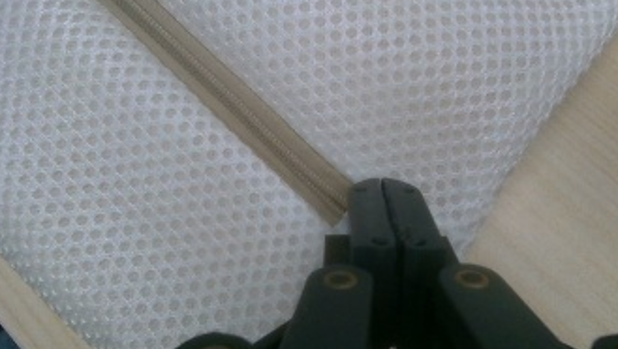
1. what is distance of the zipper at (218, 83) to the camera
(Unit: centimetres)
11.0
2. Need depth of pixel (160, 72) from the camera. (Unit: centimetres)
11.1
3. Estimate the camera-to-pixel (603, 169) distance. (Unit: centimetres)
10.8
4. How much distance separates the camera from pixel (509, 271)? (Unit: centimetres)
10.7
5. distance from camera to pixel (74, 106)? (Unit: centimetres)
11.0
